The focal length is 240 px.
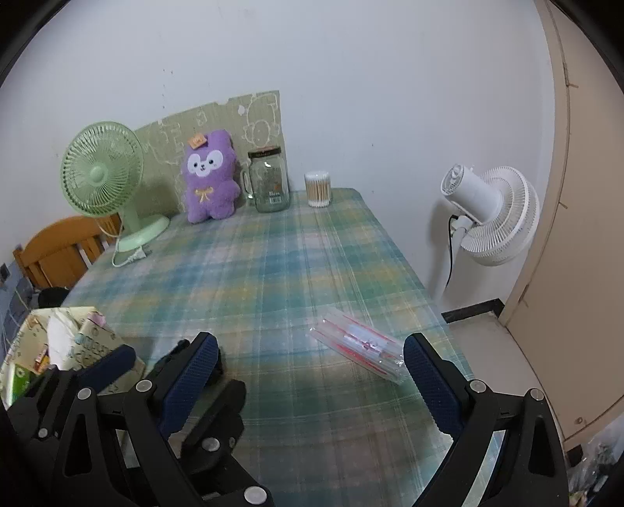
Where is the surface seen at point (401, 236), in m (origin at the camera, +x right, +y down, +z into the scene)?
(0.291, -0.100, 0.721)

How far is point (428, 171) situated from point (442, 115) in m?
0.179

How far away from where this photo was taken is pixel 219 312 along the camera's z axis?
28.2 centimetres

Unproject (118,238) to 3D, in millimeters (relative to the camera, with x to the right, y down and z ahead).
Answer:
(-498, -79, 473)

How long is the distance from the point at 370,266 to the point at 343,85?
18.06 inches

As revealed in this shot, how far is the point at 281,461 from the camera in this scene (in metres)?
0.141

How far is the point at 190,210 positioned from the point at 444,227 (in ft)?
2.492

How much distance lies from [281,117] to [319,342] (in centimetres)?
51.7

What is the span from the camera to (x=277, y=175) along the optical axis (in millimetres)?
479

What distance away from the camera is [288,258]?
0.363 meters

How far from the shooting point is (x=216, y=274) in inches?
13.78

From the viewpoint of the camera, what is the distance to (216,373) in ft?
0.661

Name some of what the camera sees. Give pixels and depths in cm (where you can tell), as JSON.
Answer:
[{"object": "white standing fan", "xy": [491, 215], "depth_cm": 46.1}, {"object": "table", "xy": [296, 273], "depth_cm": 33.3}, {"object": "wooden chair", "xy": [59, 250]}, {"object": "beige door", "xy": [577, 234]}]

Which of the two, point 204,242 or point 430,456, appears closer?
point 430,456

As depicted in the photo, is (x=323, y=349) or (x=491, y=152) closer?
(x=323, y=349)

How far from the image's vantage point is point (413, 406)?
167 mm

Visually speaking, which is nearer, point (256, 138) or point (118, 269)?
point (118, 269)

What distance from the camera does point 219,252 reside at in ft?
1.316
